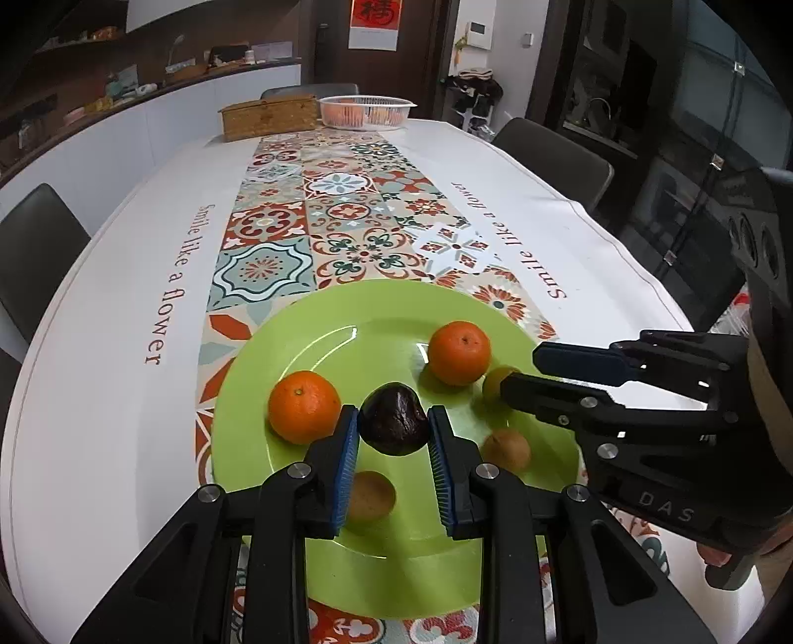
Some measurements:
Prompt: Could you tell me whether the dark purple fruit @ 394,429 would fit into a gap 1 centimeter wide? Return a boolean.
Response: False

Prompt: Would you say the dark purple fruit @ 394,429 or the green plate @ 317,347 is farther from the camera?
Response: green plate

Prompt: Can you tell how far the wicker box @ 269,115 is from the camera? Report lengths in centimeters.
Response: 57.2

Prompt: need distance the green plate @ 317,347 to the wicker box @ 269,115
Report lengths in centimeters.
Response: 72.6

